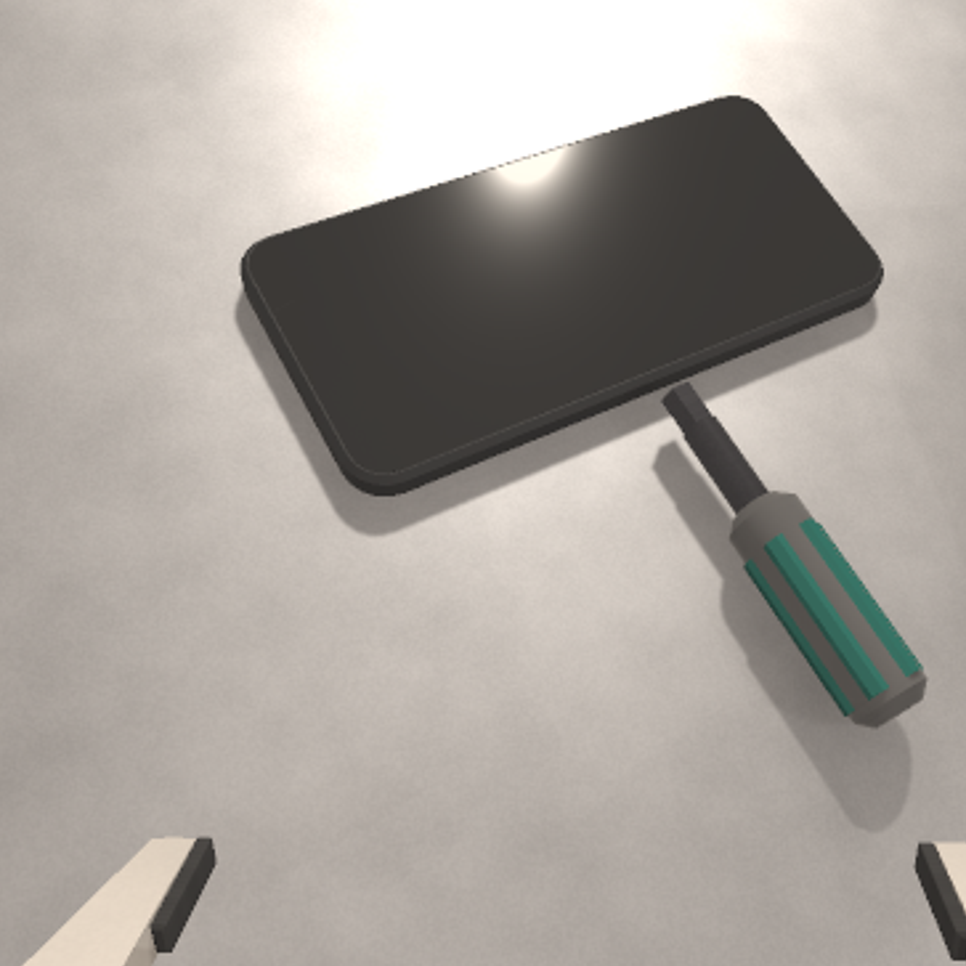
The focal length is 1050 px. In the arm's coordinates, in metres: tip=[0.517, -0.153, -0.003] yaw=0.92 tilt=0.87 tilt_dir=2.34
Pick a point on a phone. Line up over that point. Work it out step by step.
Phone: at (553, 287)
Going straight down, the gripper lands at: (524, 899)
Error right in the image ≈ 0.002 m
Error up in the image ≈ 0.135 m
Image right, in the arm's axes = (cos(yaw), sin(yaw)) = (cos(0.92), sin(0.92)) = (0.606, 0.796)
Image up, in the arm's axes = (-sin(yaw), cos(yaw)) = (-0.796, 0.606)
Move = error right × image right + error up × image up = 0.002 × (0.606, 0.796) + 0.135 × (-0.796, 0.606) = (-0.106, 0.083) m
Target = tip + move = (0.517, -0.153) + (-0.106, 0.083) = (0.411, -0.070) m
Length of the move = √((-0.106)² + 0.083²) = 0.135 m
Lined up before moving (within 0.02 m)? 0.135 ≥ 0.02, so no
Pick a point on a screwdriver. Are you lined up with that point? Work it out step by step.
Screwdriver: at (805, 579)
Going straight down, the gripper lands at: (524, 899)
Error right in the image ≈ 0.053 m
Error up in the image ≈ 0.061 m
Image right, in the arm's axes = (cos(yaw), sin(yaw)) = (cos(0.92), sin(0.92)) = (0.606, 0.796)
Image up, in the arm's axes = (-sin(yaw), cos(yaw)) = (-0.796, 0.606)
Move = error right × image right + error up × image up = 0.053 × (0.606, 0.796) + 0.061 × (-0.796, 0.606) = (-0.016, 0.079) m
Target = tip + move = (0.517, -0.153) + (-0.016, 0.079) = (0.501, -0.074) m
Length of the move = √((-0.016)² + 0.079²) = 0.081 m
Lined up (within 0.02 m)? 0.081 ≥ 0.02, so no
